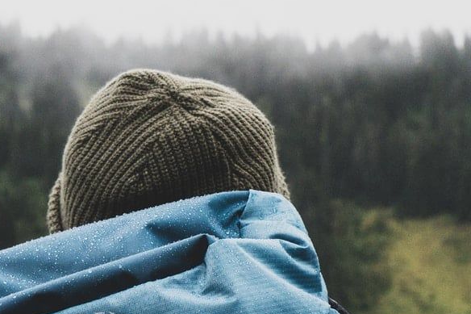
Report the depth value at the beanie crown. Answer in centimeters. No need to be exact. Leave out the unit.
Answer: 99
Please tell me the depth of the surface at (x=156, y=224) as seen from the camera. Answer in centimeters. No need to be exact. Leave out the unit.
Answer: 88
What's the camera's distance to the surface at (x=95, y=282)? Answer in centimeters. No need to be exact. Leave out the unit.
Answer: 84
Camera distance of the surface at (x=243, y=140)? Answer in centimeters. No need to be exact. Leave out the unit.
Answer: 102
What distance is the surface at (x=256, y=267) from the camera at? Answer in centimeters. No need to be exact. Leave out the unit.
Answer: 84
